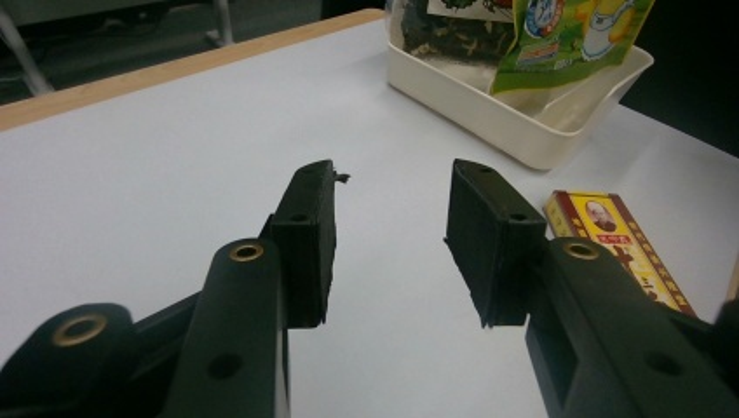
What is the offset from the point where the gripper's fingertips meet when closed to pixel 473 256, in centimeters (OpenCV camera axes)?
(2.1, 1.7, -1.2)

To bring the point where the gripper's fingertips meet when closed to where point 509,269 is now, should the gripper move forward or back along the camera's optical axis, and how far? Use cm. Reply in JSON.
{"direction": "back", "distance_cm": 2.5}

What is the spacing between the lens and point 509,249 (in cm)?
8.1

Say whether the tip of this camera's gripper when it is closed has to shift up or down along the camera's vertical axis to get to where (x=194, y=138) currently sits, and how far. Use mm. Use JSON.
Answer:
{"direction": "up", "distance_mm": 59}

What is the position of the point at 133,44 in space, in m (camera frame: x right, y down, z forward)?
(-1.085, -0.758, 1.722)

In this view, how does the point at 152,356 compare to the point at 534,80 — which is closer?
the point at 152,356

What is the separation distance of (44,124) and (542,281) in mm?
415

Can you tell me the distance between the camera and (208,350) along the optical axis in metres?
0.05

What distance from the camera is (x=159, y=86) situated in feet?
1.27

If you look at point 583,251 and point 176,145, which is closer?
point 583,251

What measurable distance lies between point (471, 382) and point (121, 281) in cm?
22.4

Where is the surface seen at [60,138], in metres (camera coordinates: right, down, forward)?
(-0.262, -0.060, 0.318)

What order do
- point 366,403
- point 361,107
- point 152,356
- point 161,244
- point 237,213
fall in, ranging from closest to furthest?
1. point 152,356
2. point 366,403
3. point 161,244
4. point 237,213
5. point 361,107

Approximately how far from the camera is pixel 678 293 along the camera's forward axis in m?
0.25

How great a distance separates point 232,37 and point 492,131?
1860 millimetres

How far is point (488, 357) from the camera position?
233 mm

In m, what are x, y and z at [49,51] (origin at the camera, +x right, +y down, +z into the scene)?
(-1.358, -0.672, 1.595)

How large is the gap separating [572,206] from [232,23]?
2118 millimetres

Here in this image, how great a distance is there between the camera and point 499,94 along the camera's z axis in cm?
35.5

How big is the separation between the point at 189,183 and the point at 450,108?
257mm

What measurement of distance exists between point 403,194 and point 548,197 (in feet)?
0.44

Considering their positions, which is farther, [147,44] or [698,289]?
[147,44]

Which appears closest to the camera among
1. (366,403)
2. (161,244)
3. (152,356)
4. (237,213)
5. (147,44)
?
(152,356)

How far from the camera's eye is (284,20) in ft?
6.79

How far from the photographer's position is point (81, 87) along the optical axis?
1.256 feet

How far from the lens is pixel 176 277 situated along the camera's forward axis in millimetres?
244

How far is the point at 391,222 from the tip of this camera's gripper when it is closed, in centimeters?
19.3
